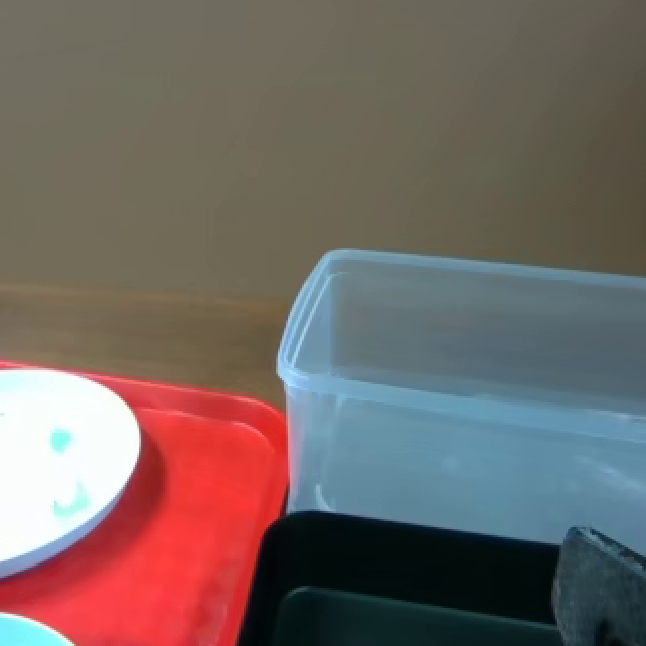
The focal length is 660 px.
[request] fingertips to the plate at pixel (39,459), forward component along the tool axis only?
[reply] Roughly 25.4 cm.
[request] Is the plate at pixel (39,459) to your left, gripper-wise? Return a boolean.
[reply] True
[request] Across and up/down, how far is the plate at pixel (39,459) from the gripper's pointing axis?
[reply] Left by 12.5 cm; down by 17.3 cm.
